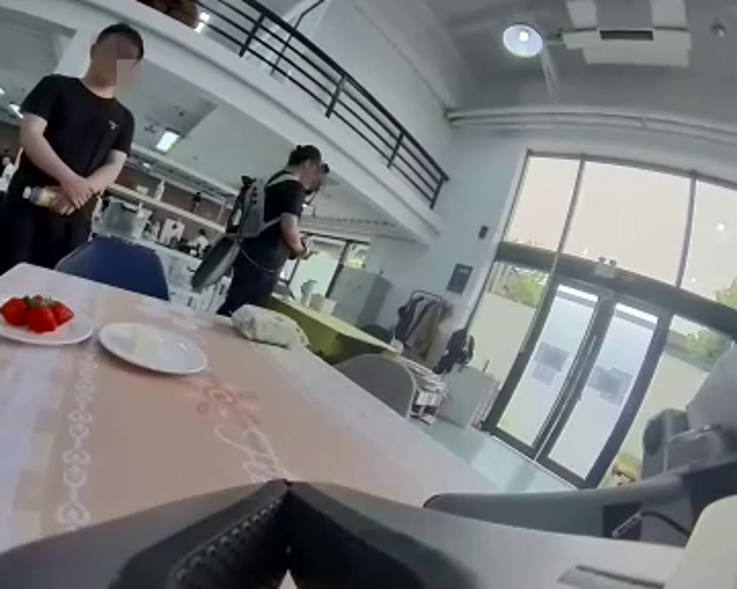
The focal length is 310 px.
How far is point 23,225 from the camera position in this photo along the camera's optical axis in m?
0.631

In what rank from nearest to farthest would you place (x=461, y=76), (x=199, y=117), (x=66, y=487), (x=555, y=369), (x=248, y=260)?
1. (x=66, y=487)
2. (x=248, y=260)
3. (x=199, y=117)
4. (x=555, y=369)
5. (x=461, y=76)

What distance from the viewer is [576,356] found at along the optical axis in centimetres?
376.0

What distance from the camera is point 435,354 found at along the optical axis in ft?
14.172

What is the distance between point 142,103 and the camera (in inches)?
107.69

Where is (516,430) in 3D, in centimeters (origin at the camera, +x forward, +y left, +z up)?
(386.7, -204.1, -172.8)

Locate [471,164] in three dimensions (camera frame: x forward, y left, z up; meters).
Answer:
(4.970, -1.701, 2.079)

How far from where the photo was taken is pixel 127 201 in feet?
7.035

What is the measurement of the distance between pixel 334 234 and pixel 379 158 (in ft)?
6.442

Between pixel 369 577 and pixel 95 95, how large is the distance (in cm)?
144.9

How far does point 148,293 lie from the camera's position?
0.872 metres

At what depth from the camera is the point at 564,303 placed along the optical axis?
4010 millimetres

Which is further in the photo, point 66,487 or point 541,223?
point 541,223

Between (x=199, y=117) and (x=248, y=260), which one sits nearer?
(x=248, y=260)

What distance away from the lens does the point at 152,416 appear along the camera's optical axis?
206 mm

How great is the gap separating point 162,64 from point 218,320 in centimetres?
278.4

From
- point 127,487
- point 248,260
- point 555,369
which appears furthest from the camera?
point 555,369

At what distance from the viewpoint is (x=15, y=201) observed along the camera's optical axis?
599 millimetres

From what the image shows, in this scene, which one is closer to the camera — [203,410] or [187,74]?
[203,410]

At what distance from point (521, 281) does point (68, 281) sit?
15.646 feet

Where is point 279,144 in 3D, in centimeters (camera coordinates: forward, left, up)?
(324.7, 92.3, 171.5)

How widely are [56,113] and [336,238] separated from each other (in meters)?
5.215

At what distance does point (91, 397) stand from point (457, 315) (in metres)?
4.563
